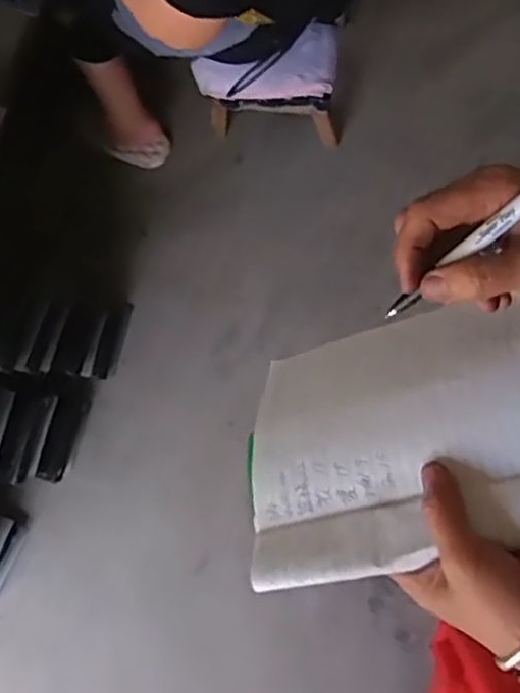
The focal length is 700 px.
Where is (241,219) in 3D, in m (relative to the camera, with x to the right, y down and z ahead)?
(-0.039, -0.279, 1.470)

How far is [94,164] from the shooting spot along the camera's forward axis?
1.40 meters

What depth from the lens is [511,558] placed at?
383 millimetres

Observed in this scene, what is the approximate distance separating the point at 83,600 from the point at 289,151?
1000 millimetres

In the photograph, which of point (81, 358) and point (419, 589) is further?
point (81, 358)

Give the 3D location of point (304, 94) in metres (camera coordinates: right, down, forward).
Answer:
(0.071, -0.408, 1.069)

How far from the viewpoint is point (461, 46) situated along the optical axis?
1.41 metres

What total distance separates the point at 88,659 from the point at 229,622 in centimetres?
29.1

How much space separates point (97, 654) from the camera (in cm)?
149.1

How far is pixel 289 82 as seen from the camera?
105.6 cm

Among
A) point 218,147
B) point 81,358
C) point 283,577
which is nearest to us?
point 283,577

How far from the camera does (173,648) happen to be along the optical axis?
1.47 m

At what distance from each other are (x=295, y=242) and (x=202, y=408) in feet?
1.31

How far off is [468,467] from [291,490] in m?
0.12

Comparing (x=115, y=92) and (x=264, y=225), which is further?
(x=264, y=225)

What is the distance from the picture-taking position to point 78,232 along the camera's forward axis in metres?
1.34

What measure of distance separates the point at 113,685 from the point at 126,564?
0.24 m

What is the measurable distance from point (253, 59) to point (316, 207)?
48.2cm

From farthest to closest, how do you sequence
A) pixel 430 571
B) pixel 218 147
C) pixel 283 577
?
pixel 218 147, pixel 283 577, pixel 430 571

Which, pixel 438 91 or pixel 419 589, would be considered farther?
pixel 438 91

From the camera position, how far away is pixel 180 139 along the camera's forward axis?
1440 mm

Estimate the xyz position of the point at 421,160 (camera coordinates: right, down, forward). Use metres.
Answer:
(0.347, -0.404, 1.440)

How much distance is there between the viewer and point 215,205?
1.47m
